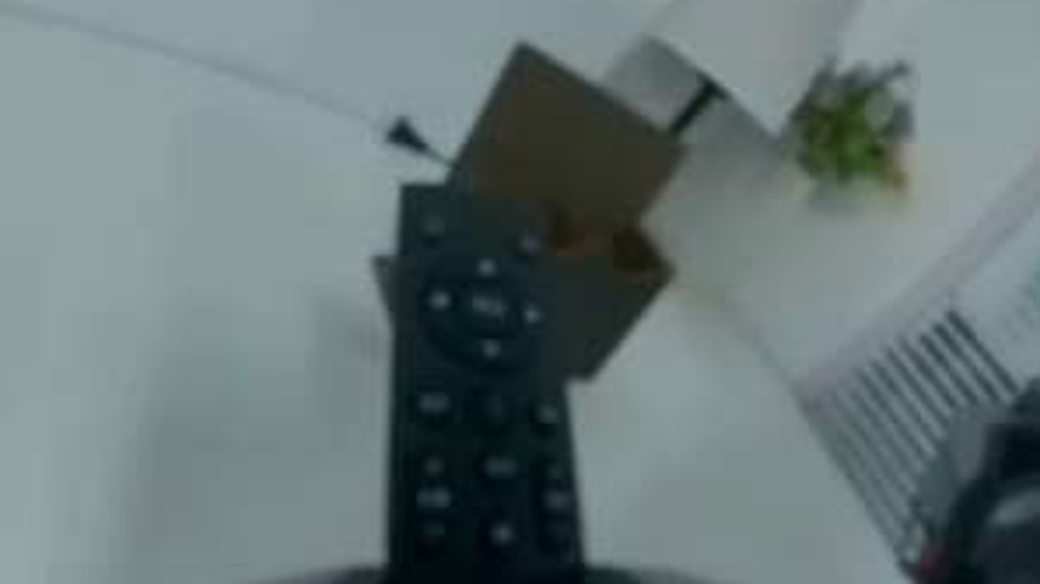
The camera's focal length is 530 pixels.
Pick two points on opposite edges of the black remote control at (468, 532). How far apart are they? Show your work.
True span ~ 3.8 cm
Opposite edges: (388, 537), (581, 525)
Apparent span = sqrt((581 - 388)**2 + (537 - 525)**2) = 193 px
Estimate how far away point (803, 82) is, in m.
0.422
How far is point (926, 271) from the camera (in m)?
0.552
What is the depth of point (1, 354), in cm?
16.0
